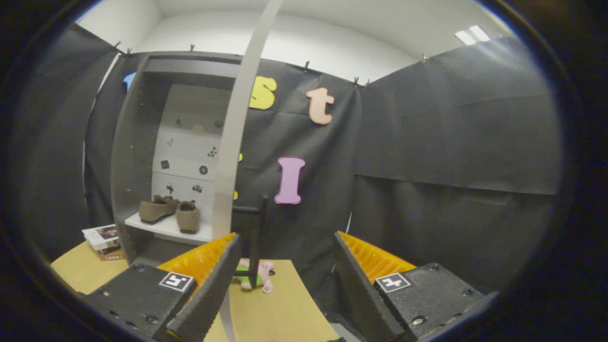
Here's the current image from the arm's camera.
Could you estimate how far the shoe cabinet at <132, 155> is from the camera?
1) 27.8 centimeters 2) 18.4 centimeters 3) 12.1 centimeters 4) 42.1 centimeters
4
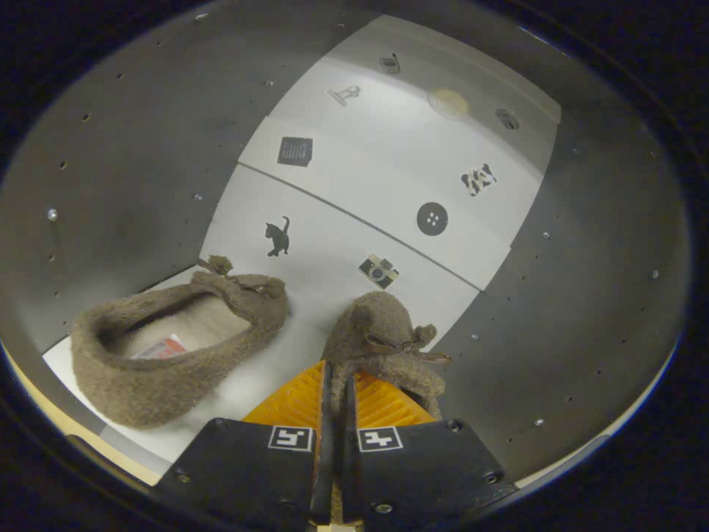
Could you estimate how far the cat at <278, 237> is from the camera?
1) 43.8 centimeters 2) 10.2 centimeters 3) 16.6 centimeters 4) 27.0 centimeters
4
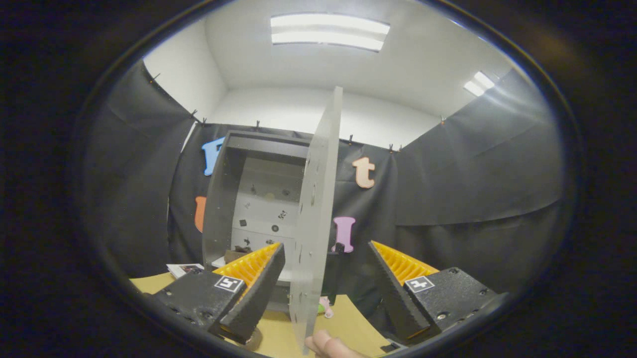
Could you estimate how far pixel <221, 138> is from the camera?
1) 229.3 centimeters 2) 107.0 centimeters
2
